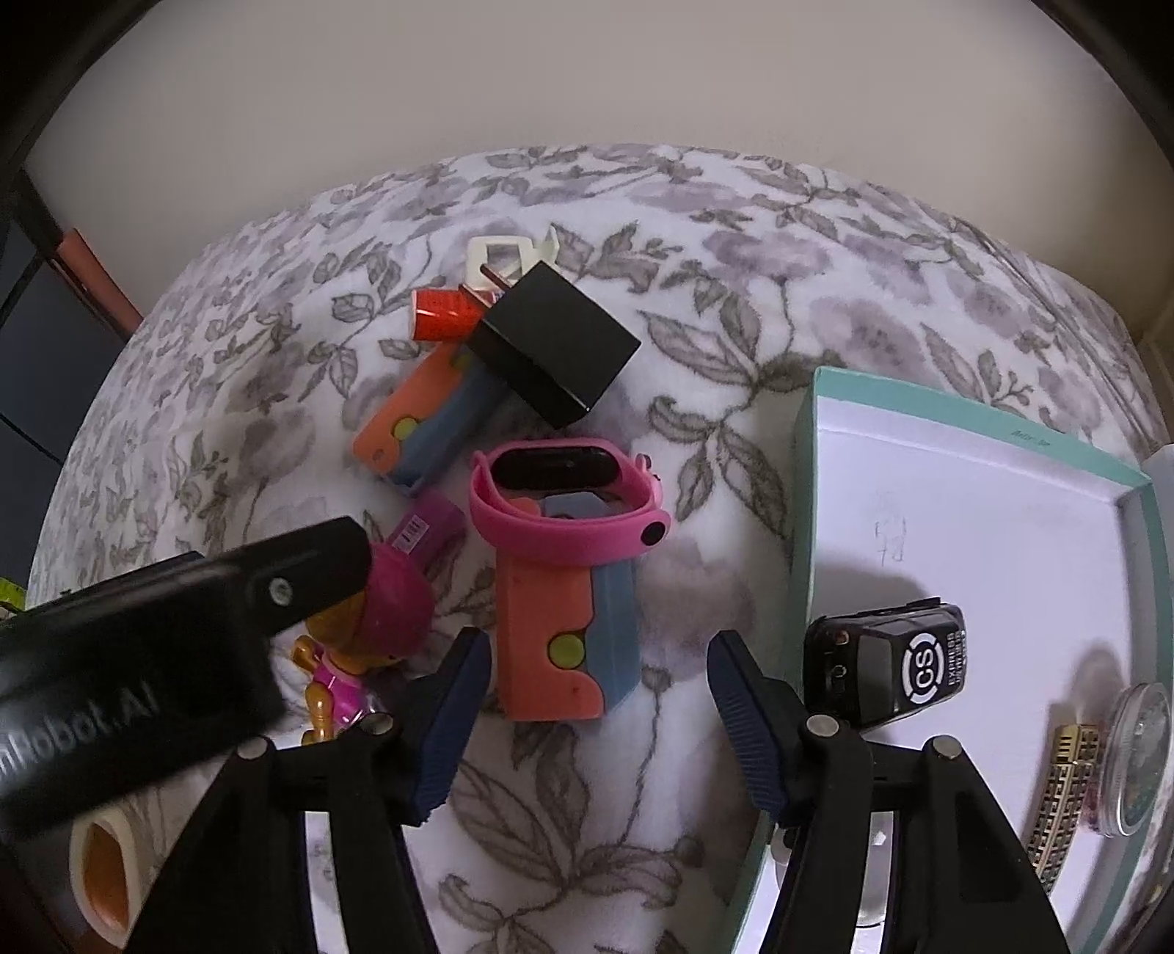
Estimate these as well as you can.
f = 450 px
(1) I want to know how far the orange canister at (440, 315) is from the camera. Measure in millimetres.
Solution: 153
(2) Measure the width of the pink wristband at (565, 499) from the image. Measure in millimetres.
Solution: 56
(3) Who's closer to the camera, the black car key fob at (888, 660) or the pink wristband at (565, 499)?
Solution: black car key fob
(4) how far between the black charger cube at (550, 345) and the pink wristband at (565, 499)
Measure in millimetres.
Solution: 53
